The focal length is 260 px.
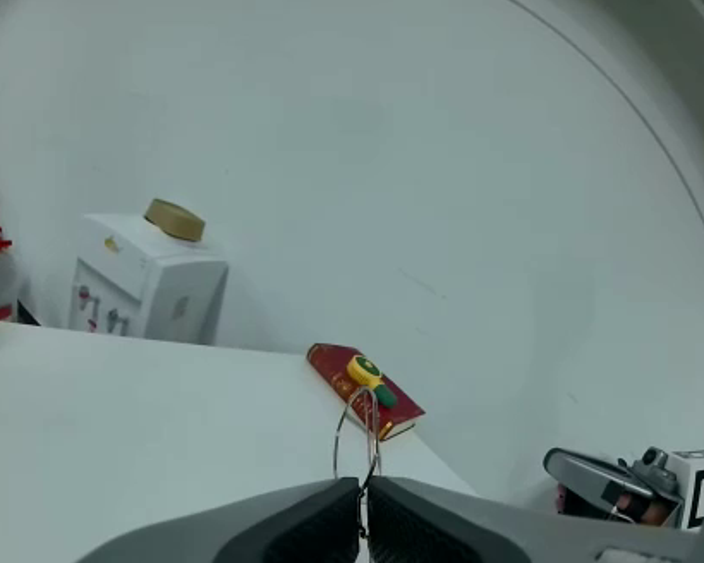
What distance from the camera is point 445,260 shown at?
0.737 m

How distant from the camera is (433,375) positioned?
2.490 feet

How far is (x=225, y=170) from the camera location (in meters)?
0.755

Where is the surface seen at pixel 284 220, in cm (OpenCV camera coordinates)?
(-19.4, -17.9, 75.6)

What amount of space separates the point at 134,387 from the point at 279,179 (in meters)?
0.645

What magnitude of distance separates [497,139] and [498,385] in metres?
0.785

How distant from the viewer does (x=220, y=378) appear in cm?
38.8

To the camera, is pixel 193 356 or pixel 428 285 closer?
pixel 193 356

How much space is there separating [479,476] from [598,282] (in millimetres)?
876

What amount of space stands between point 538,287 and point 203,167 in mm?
1108

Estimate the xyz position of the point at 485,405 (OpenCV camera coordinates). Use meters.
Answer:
(0.464, 0.414, 0.755)

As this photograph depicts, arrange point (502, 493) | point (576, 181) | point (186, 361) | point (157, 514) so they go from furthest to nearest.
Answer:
point (502, 493) > point (576, 181) > point (186, 361) > point (157, 514)

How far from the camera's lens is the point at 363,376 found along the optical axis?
0.529m

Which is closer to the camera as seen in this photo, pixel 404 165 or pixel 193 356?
pixel 193 356

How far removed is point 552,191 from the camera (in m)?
0.701

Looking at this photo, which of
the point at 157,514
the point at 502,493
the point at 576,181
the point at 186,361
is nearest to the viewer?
the point at 157,514

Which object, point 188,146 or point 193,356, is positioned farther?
point 188,146

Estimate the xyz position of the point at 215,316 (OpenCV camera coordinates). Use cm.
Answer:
(-44.2, 9.9, 78.7)

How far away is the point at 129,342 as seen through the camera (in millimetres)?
336

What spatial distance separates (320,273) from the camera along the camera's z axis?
2.493 ft

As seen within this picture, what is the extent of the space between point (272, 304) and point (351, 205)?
0.371m

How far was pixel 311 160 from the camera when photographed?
0.741 meters

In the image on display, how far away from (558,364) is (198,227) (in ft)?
3.975
